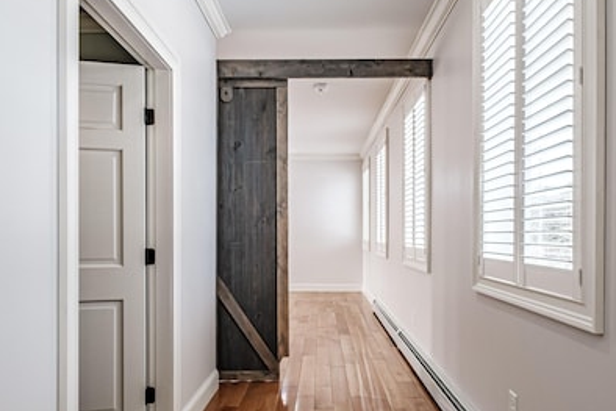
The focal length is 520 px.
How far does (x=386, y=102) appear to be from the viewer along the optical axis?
20.3 ft

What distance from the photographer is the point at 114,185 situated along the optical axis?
8.83ft

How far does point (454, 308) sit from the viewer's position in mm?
3246

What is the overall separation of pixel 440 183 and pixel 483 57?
1149mm

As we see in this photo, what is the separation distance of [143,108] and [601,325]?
2.28 m

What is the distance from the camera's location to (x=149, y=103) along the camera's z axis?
2778 mm

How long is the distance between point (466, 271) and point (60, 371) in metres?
2.20

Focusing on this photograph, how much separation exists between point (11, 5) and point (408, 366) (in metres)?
4.01

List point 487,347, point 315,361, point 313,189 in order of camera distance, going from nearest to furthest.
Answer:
point 487,347 → point 315,361 → point 313,189

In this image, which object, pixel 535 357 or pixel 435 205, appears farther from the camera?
pixel 435 205

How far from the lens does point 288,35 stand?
427 centimetres

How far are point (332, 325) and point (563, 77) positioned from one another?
507cm

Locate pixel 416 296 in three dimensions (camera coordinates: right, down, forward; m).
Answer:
(0.95, 0.80, 4.54)

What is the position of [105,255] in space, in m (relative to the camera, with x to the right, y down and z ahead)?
(-1.04, 0.26, 2.67)

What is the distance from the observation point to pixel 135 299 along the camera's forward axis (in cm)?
268

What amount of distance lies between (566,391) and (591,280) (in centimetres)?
45

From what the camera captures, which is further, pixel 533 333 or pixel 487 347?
pixel 487 347

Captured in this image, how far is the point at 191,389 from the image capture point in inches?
125

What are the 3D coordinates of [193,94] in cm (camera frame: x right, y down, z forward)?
(-72, -69, 334)

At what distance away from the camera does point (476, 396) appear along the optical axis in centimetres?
274

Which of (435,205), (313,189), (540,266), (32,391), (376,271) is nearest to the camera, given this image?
(32,391)

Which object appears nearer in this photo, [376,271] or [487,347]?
[487,347]

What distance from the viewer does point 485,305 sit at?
8.63 ft
